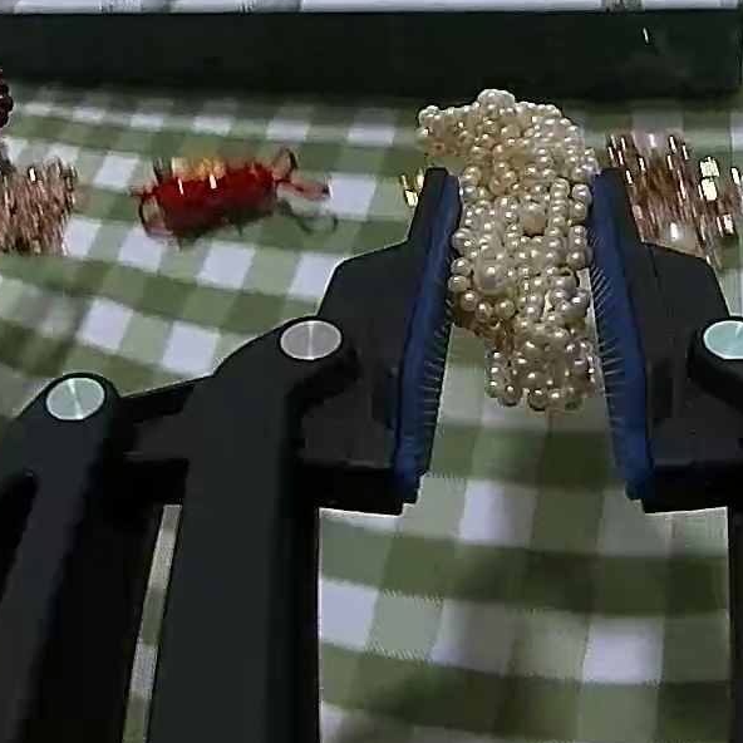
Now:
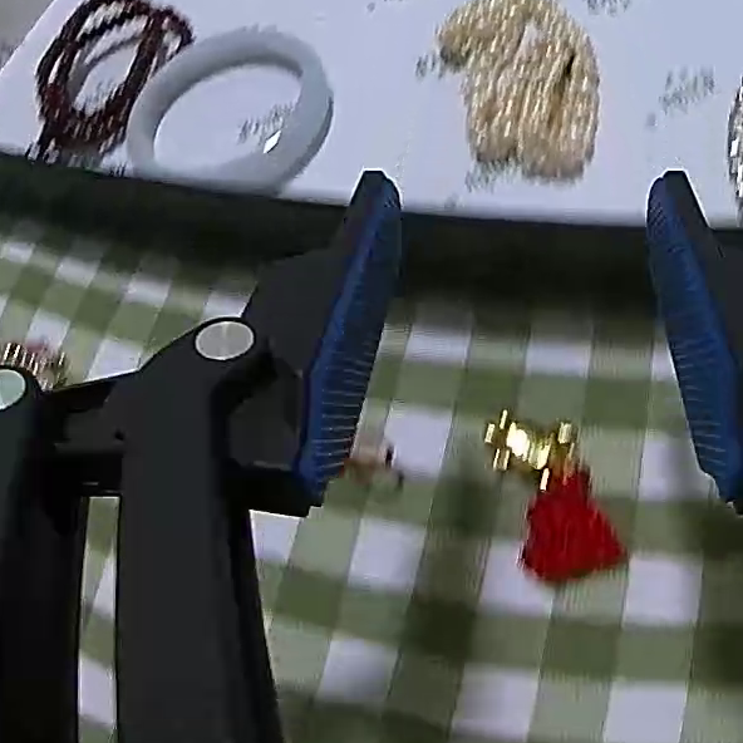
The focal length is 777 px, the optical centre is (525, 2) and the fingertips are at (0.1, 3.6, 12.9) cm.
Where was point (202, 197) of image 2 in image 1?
[196, 31]
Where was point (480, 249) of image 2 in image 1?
[411, 73]
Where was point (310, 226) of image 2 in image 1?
[278, 39]
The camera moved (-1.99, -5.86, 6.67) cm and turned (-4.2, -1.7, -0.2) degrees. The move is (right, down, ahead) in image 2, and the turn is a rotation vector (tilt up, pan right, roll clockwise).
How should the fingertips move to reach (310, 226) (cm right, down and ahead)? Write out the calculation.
Match in image 1: (278, 39)
Lens distortion: significant, but it mostly cancels in the depth
Corrected for the turn = (278, 39) rotated by (4.2, 1.7, 0.2) degrees = (303, -19)
Parallax in y = -19 - 226 = -245 px
Pixels from centre = -19 - 2 = -21 px
Depth = (focal length · move down - pixels from centre · move ahead) / parallax = (777 · (-5.86) - (-21) · 6.67) / (-245) = (-4553.22 - (-140.07)) / (-245) = -4413.15 / (-245) = 18.0 cm
Right of the camera ≈ -5.3 cm
Down from the camera ≈ 5.5 cm
From the fingertips = (right, down, depth) - fingertips = (-5.3, 5.5, 18.0) - (0.1, 3.6, 12.9) = (-5.4, 1.9, 5.1) cm
Between the fingers? no
